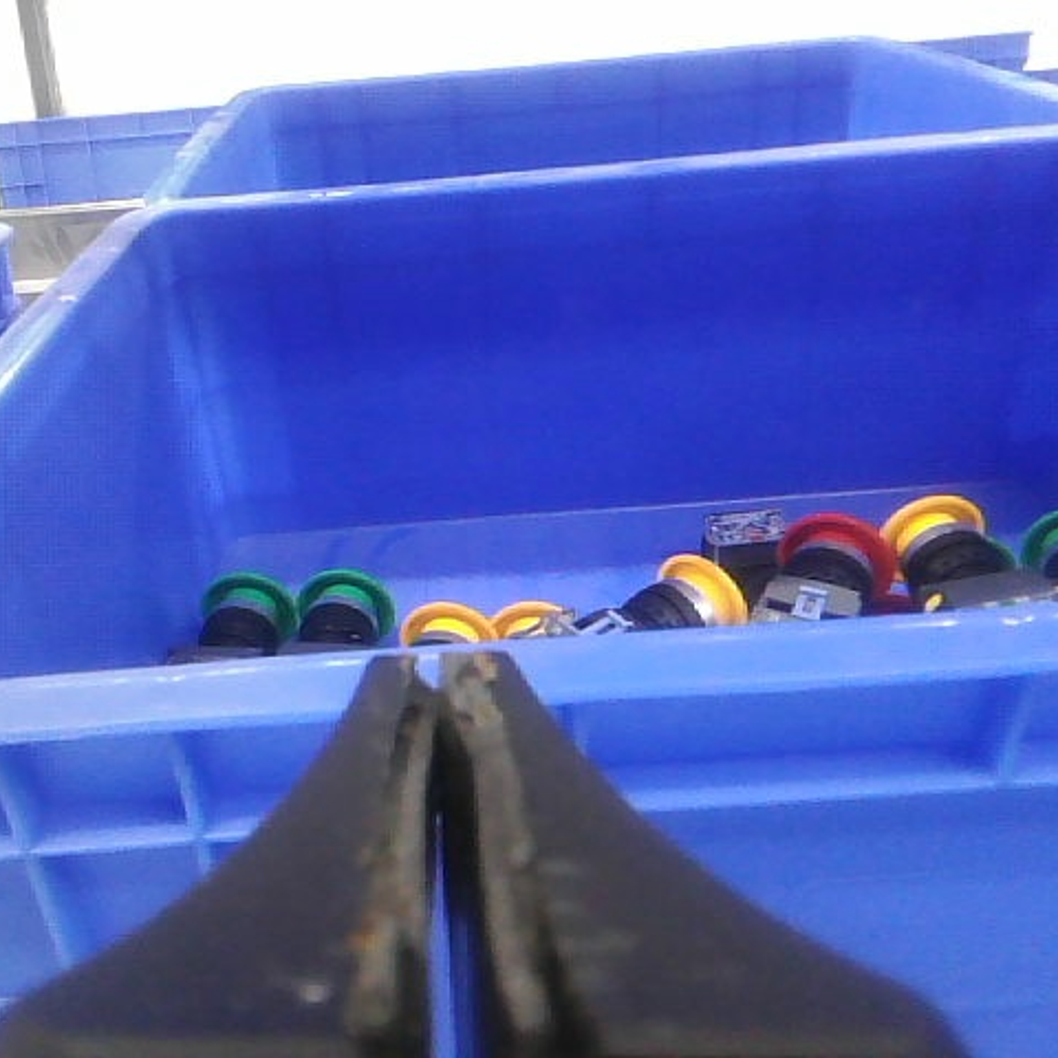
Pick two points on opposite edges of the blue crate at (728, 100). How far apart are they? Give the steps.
Real size ≈ 40.8 cm
Edge pixels: (184, 148), (1016, 77)
Size in pixels = √((1016 − 184)² + (148 − 77)²) = 835 px
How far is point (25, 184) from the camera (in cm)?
119.8
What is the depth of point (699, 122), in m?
0.686
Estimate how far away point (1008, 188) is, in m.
0.433
